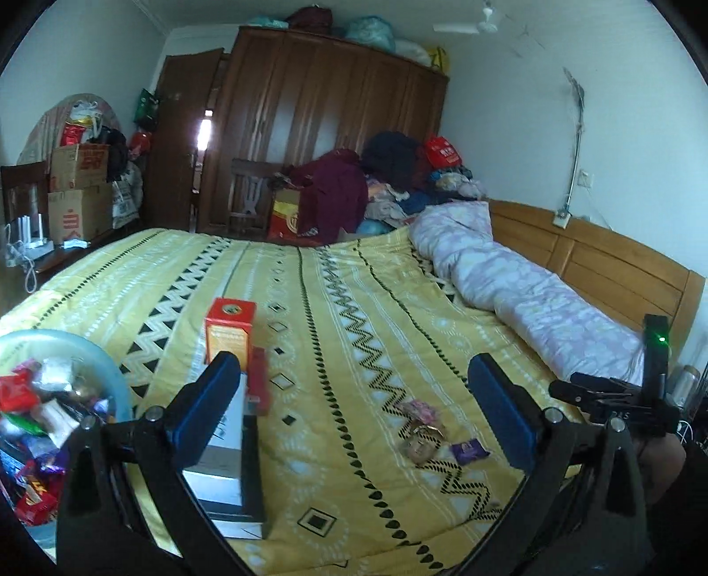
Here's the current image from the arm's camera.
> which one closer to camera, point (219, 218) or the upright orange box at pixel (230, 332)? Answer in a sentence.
Point (219, 218) and the upright orange box at pixel (230, 332) differ in depth, and the closer of them is the upright orange box at pixel (230, 332).
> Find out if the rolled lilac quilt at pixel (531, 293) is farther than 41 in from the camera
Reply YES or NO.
NO
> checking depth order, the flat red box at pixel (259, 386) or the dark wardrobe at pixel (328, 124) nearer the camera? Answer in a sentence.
When the flat red box at pixel (259, 386) and the dark wardrobe at pixel (328, 124) are compared by distance to the camera, the closer is the flat red box.
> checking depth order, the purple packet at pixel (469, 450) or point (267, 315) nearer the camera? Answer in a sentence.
In the depth comparison of the purple packet at pixel (469, 450) and point (267, 315), the closer one is the purple packet at pixel (469, 450).
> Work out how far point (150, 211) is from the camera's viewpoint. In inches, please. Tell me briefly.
Point (150, 211) is at a depth of 80.6 in.
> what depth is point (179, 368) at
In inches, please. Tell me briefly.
Point (179, 368) is at a depth of 16.3 in.
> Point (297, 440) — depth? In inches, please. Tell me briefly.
The distance from the camera to point (297, 440) is 14.2 in.
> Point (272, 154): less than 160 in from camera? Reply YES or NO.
YES
